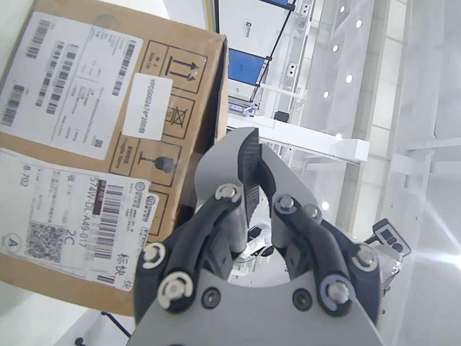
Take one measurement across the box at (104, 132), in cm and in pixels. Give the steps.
Real span ≈ 22.3 cm
Opposite edges: (57, 298), (140, 12)
Span in the image = √((140 - 57)² + (298 - 12)²) = 298 px
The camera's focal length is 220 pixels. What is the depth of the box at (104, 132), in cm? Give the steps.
Depth = focal length × real span / span in the image = 220 × 22.3 / 298 = 16.5 cm
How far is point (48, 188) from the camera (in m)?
0.14
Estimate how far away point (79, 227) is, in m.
0.14
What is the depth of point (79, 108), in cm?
15.2
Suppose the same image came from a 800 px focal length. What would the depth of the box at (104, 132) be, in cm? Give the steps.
Depth = focal length × real span / span in the image = 800 × 22.3 / 298 = 59.9 cm
